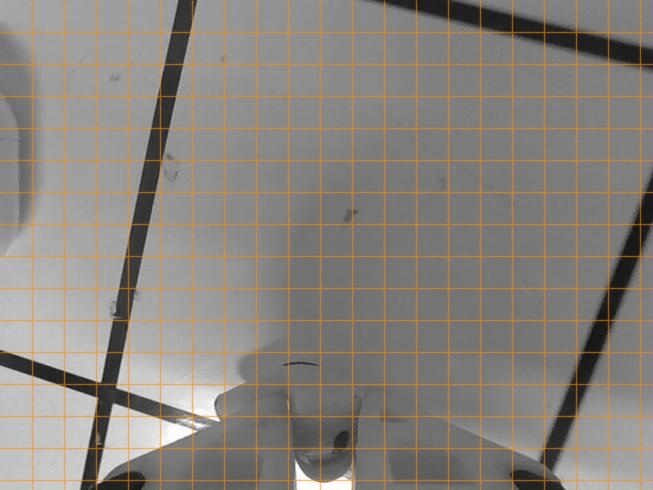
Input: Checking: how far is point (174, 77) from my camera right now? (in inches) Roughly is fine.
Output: approx. 4 in
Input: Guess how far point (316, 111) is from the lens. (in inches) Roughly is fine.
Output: approx. 4 in
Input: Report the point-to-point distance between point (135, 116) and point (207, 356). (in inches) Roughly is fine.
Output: approx. 2 in
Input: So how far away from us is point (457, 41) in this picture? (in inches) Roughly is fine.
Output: approx. 4 in
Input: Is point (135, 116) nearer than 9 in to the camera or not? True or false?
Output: true
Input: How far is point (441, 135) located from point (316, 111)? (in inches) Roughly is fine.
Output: approx. 1 in
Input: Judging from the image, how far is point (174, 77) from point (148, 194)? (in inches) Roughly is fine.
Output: approx. 1 in
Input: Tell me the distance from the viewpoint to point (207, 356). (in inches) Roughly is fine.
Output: approx. 4 in
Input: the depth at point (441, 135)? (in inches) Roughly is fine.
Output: approx. 4 in
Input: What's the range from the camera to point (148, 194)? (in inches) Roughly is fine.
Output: approx. 4 in
